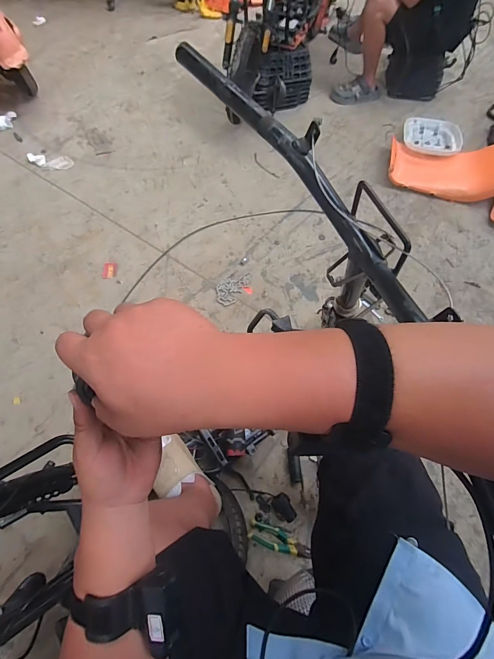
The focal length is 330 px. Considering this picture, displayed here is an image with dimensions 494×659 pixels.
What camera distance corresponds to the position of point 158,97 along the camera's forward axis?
1773 millimetres

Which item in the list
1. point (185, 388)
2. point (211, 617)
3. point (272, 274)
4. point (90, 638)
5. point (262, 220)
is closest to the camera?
point (185, 388)

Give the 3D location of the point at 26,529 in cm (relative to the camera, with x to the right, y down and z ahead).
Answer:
(-58.0, 52.7, 88.3)

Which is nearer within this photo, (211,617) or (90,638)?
(90,638)

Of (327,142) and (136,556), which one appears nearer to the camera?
(136,556)

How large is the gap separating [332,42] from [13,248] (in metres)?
2.136

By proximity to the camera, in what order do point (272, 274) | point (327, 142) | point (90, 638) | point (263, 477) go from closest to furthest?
point (90, 638) < point (263, 477) < point (272, 274) < point (327, 142)

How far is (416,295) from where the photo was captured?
1297 millimetres

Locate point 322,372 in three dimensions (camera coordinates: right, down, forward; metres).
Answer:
(0.044, 0.025, 0.196)

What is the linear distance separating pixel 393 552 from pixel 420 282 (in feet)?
3.711

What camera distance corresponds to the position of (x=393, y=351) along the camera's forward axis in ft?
0.656

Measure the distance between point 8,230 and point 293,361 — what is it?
1.581 metres

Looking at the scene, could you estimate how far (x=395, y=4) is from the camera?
58.11 inches

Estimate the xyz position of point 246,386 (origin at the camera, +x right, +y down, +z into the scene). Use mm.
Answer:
(0, 34, 196)

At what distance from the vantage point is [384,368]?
195mm

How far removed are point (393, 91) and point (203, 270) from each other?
63.26 inches

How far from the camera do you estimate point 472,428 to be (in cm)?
18.4

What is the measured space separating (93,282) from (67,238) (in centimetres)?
24.8

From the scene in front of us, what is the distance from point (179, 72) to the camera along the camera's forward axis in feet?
6.146

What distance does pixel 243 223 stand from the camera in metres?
1.436

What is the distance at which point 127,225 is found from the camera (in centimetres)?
137.7

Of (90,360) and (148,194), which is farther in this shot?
(148,194)

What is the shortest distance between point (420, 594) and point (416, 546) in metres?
0.052
